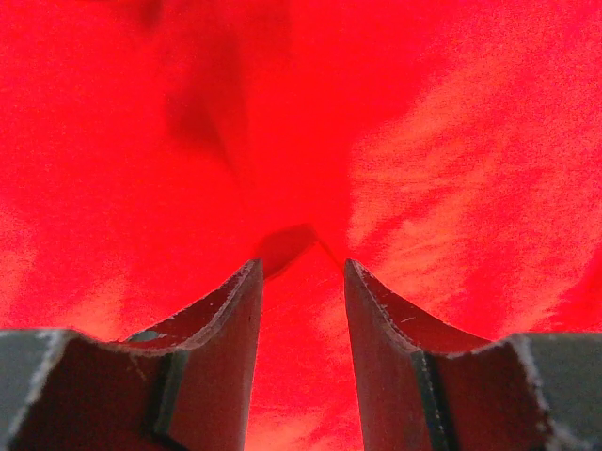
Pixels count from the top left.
[request] Distance of point (x=160, y=315) from the lens (centimeters)? Use a full sentence.
[reply] Measured from the camera, point (x=160, y=315) is 19.4 centimetres away.
[request] what is distance of point (x=555, y=272) to the camera
Measure in centimeters. Use a full sentence.
[reply] In this image, the depth of point (x=555, y=272) is roughly 16.6 centimetres.
[request] What is the distance between the camera and point (x=419, y=156) (centimeters)? Use a full sentence.
[reply] The camera is separated from point (x=419, y=156) by 14.7 centimetres.
[request] How far does point (x=204, y=282) lie from the point of view of this shot (centimeters)? Use a full sentence.
[reply] From the viewpoint of this photo, point (x=204, y=282) is 18.3 centimetres away.
[request] I need to know: is point (x=191, y=298) over 14 centimetres from the camera? Return a boolean.
[reply] true
[request] distance from camera to point (x=489, y=150) (centimeters)? Use a full sentence.
[reply] Point (x=489, y=150) has a depth from the camera of 14.4 centimetres.
